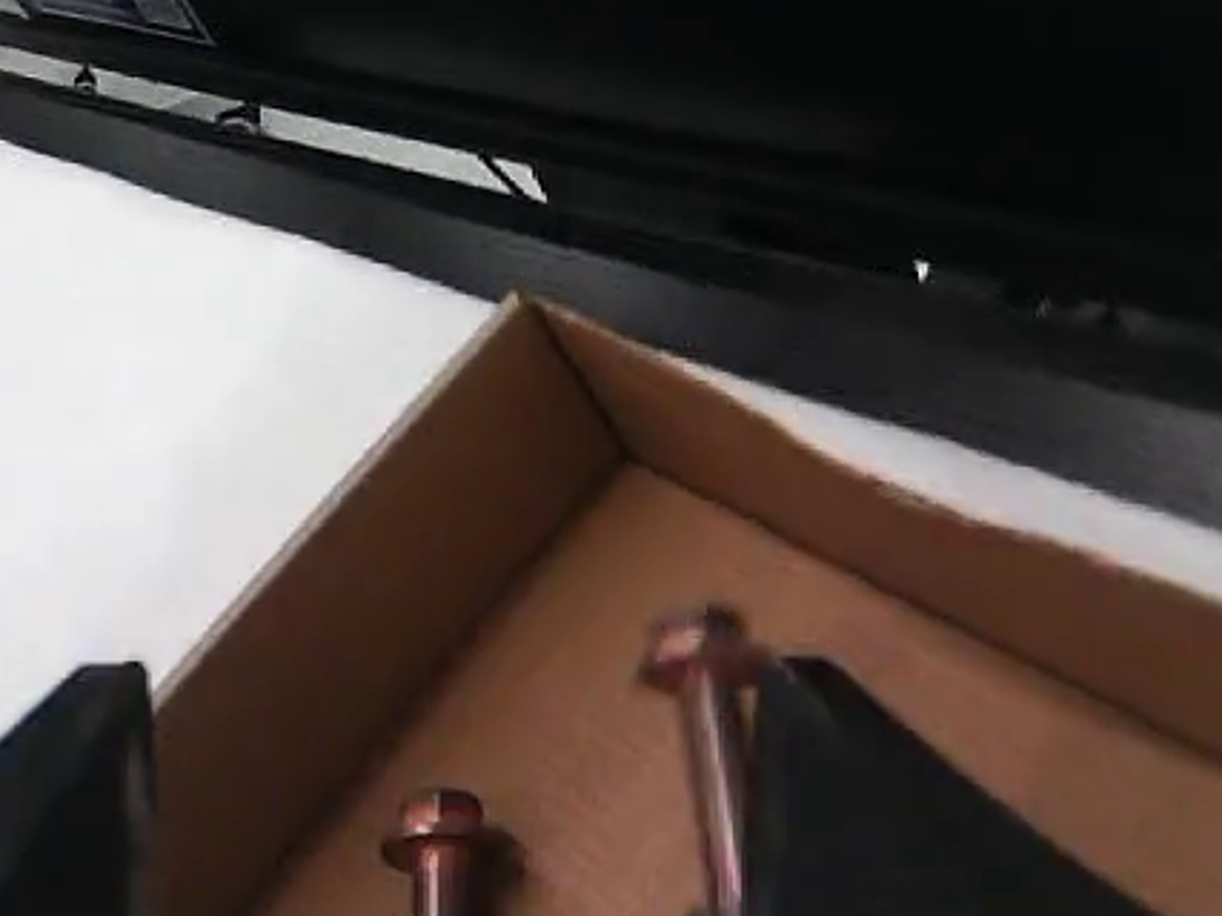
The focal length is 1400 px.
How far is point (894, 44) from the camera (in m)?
0.314
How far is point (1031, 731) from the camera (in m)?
0.223
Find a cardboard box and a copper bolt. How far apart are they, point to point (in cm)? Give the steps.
Cardboard box: pixel (442, 634), depth ≈ 27.5 cm
Copper bolt: pixel (442, 834), depth ≈ 23.3 cm
Offset across the image ≈ 2.6 cm
Depth offset = 27.5 - 23.3 = 4.2 cm
Distance = sqrt(offset across the image^2 + depth offset^2) = sqrt(2.6^2 + 4.2^2) = 4.9 cm
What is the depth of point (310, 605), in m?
0.250
